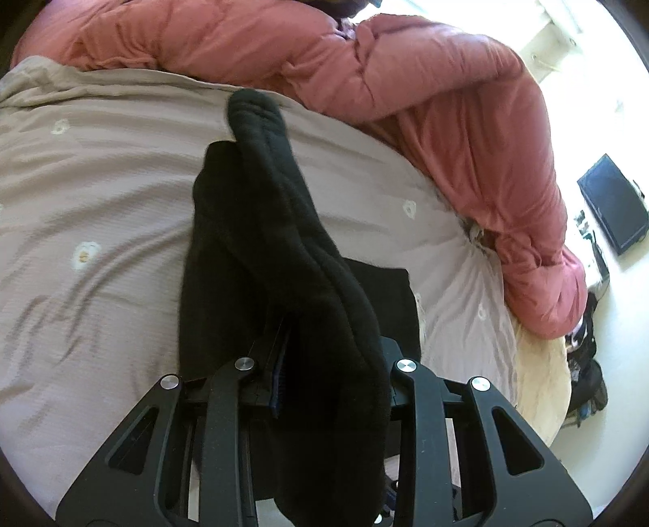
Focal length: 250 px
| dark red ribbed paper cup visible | no |
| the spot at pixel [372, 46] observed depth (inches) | 12.1 |
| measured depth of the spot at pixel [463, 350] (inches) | 12.6 |
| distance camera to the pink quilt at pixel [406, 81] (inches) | 12.3 |
